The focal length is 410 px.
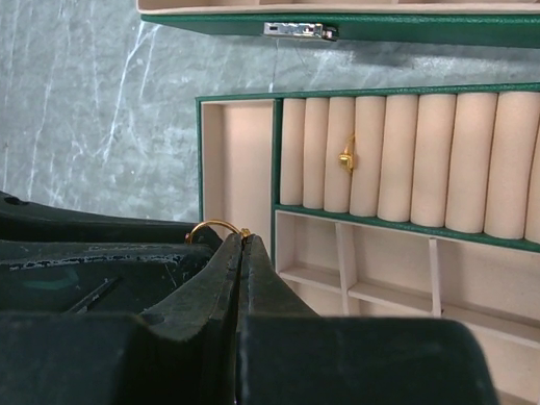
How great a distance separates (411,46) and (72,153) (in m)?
0.373

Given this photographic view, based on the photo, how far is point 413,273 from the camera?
0.730ft

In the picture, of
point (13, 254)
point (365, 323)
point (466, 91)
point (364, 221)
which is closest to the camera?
point (365, 323)

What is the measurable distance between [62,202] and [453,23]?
1.486ft

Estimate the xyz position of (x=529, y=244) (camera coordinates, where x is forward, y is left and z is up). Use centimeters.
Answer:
(17.4, -10.9, -1.7)

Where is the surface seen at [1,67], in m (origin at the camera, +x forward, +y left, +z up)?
(0.523, 0.356, 0.179)

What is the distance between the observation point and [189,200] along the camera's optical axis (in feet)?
1.090

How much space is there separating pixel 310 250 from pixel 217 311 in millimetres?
184

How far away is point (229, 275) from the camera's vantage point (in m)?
0.103

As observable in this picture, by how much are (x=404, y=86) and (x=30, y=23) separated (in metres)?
0.446

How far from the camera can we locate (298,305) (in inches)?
3.34

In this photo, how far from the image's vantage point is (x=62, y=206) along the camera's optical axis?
0.474 metres

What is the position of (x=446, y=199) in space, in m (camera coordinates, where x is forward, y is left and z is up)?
(0.195, -0.083, 0.002)

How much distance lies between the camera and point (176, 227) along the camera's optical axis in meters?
0.154

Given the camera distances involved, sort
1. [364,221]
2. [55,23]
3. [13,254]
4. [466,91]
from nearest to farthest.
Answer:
[13,254] → [466,91] → [364,221] → [55,23]

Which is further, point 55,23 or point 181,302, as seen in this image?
point 55,23

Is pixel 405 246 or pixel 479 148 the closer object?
pixel 479 148

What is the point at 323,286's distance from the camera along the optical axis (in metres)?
0.244

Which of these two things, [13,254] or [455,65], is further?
[455,65]

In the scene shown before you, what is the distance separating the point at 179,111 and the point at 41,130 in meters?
0.255

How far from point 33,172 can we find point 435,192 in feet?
1.619

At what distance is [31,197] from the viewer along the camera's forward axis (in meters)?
0.525

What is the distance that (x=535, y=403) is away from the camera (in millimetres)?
194
